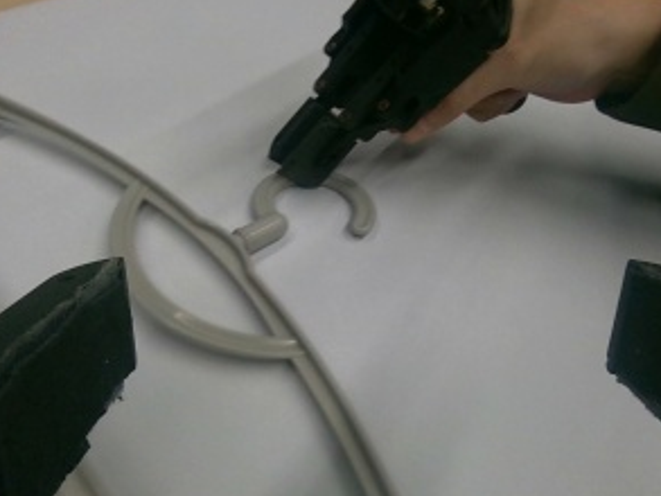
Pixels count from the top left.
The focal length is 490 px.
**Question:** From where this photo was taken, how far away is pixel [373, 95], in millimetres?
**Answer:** 231 millimetres

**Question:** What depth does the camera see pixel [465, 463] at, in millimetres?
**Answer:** 182 millimetres

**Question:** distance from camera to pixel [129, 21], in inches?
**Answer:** 14.7 inches

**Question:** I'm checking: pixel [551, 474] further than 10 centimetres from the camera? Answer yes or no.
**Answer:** yes

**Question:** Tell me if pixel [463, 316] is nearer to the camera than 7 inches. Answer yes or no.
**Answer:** no

